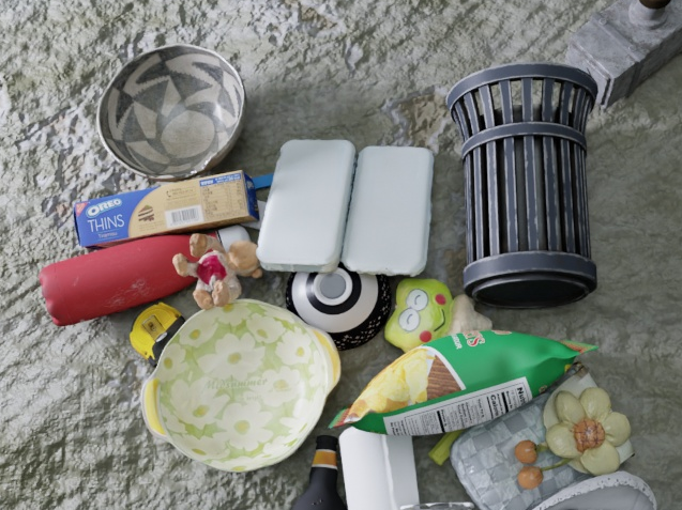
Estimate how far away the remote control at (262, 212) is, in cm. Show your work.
Opposite edges: (239, 224), (344, 211)
Real size parallel to the image plane ≈ 12.5 cm
Size in the image = sqrt((344 - 239)^2 + (224 - 211)^2) = 106 px
Focal length ≈ 980 px
Distance = focal length * real size / size in the image = 980 * 12.5 / 106 = 115.6 cm
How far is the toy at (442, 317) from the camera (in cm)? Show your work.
Opposite edges: (387, 342), (485, 316)
Real size parallel to the image plane ≈ 11.1 cm
Size in the image = sqrt((485 - 387)^2 + (342 - 316)^2) = 101 px
Distance = focal length * real size / size in the image = 980 * 11.1 / 101 = 107.7 cm
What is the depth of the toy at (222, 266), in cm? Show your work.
Opposite edges: (175, 269), (261, 269)
Real size parallel to the image plane ≈ 9.5 cm
Size in the image = 261 - 175 = 86 px
Distance = focal length * real size / size in the image = 980 * 9.5 / 86 = 108.3 cm
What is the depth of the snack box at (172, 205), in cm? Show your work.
Opposite edges: (73, 219), (270, 184)
Real size parallel to the image plane ≈ 23.2 cm
Size in the image = sqrt((270 - 73)^2 + (219 - 184)^2) = 200 px
Distance = focal length * real size / size in the image = 980 * 23.2 / 200 = 113.7 cm
